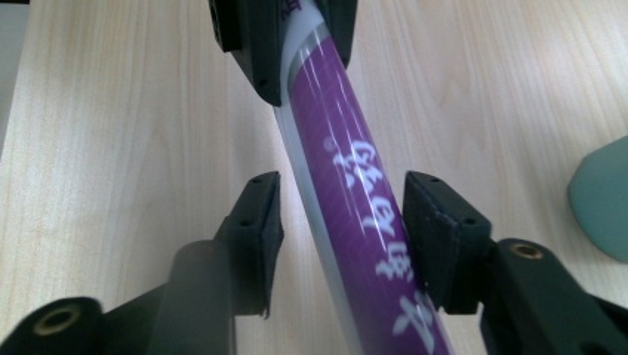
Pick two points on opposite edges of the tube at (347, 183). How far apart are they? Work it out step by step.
Actual span ≈ 2.3 cm
Edge pixels: (304, 200), (382, 171)
Apparent span = √((382 - 304)² + (200 - 171)²) = 83 px
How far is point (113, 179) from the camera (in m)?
0.159
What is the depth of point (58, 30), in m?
0.178
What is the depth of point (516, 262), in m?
0.063
